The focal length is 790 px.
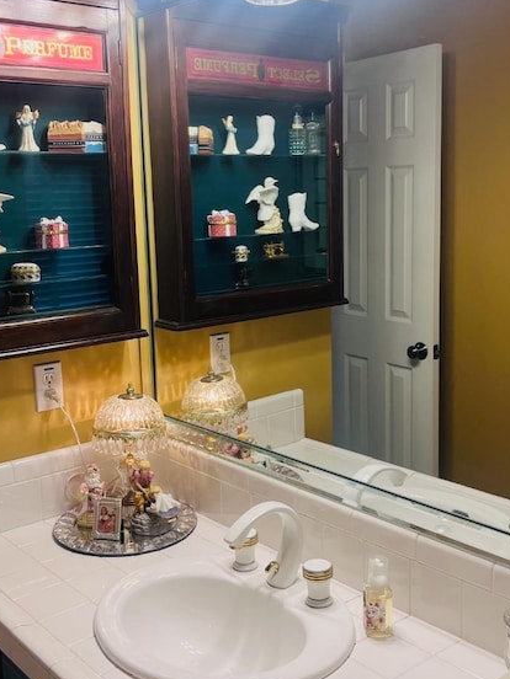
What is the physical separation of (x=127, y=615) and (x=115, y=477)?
599mm

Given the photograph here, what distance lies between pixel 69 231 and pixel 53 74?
0.36m

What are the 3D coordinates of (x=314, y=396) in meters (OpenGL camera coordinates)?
(0.13, -0.13, -1.73)

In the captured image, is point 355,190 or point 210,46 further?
point 210,46

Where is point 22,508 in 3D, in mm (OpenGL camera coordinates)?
(-553, -403, -1892)

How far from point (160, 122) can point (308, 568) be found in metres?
1.12

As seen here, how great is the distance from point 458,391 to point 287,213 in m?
0.65

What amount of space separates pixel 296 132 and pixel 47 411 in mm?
895

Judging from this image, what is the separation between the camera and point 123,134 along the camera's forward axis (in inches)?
73.1

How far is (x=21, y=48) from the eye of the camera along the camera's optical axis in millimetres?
1691

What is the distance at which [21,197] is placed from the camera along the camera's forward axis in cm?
181

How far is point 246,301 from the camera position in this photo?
1941 millimetres

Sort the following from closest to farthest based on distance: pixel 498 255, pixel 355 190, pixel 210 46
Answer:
pixel 498 255 < pixel 355 190 < pixel 210 46

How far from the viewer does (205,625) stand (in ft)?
5.06

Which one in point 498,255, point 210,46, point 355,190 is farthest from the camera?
point 210,46

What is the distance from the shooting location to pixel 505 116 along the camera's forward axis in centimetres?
125

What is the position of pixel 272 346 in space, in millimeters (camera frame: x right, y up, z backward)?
(43, -16, -1893)

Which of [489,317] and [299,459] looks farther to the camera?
[299,459]

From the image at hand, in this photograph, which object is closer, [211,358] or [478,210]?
[478,210]

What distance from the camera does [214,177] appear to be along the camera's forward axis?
1.92m

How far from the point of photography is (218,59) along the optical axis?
6.07 feet

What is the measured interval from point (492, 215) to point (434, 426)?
0.40 m

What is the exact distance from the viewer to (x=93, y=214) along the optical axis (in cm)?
190
